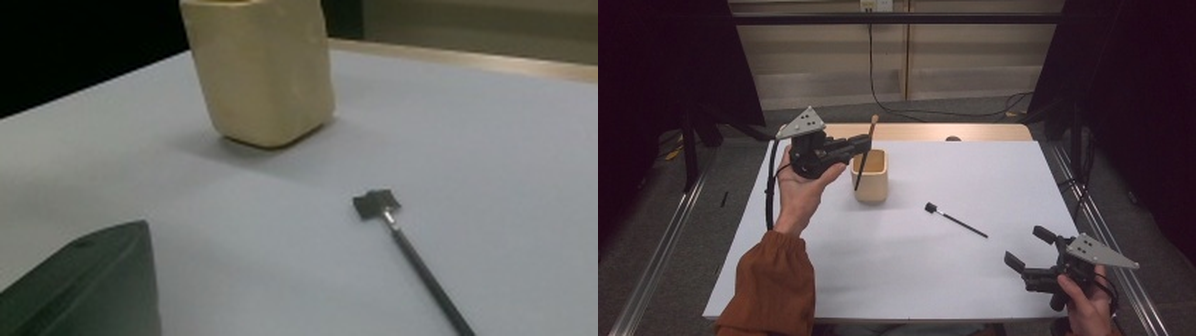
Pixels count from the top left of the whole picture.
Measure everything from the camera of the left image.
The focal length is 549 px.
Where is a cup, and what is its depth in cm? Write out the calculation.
Position in the image: (258, 59)
Opposite edges: (200, 79), (330, 45)
Apparent size = sqrt((330 - 200)**2 + (79 - 45)**2) = 134 px
Physical size ~ 10.0 cm
Depth = focal length * physical size / apparent size = 549 * 10.0 / 134 = 41.0 cm
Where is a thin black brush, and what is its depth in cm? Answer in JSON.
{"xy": [438, 286], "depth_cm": 26.2}
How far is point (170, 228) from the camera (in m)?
0.342
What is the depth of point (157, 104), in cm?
53.9
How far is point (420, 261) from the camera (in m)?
0.279
